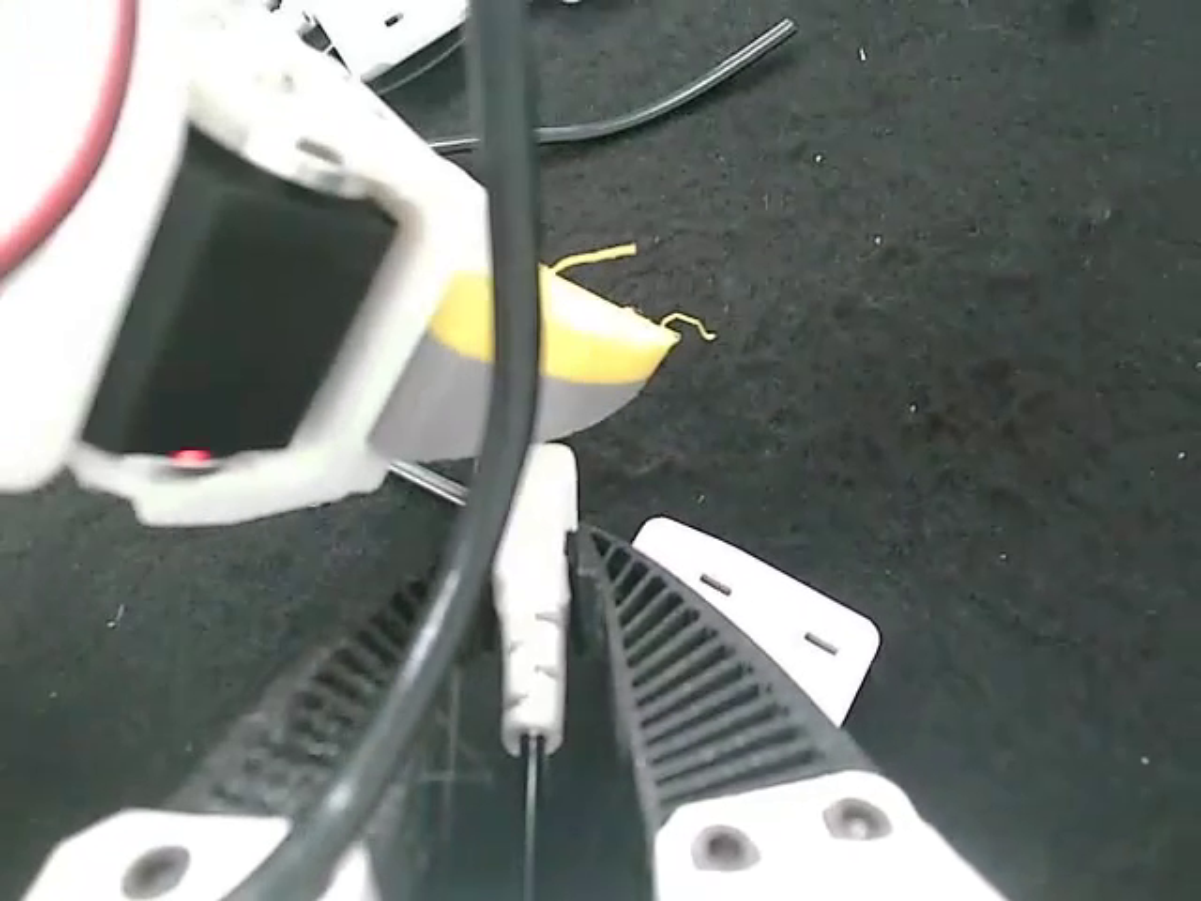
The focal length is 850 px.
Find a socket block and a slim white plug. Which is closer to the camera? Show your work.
Socket block: pixel (798, 629), depth ≈ 15.6 cm
Slim white plug: pixel (537, 590), depth ≈ 11.8 cm
Comparison: 11.8 < 15.6
Closer: slim white plug
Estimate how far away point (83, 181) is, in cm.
7.3
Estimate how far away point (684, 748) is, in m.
0.09
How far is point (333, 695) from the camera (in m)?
0.09
